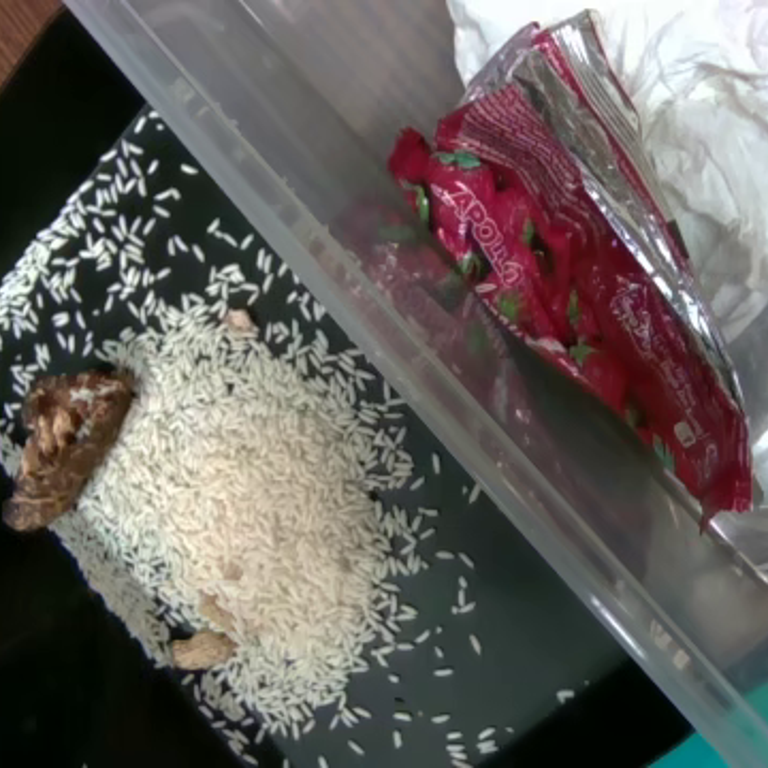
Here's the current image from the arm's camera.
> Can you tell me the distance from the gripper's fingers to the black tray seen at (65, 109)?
22.2 cm.
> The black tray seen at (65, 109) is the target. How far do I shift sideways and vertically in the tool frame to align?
Left: 12.7 cm, up: 5.4 cm.
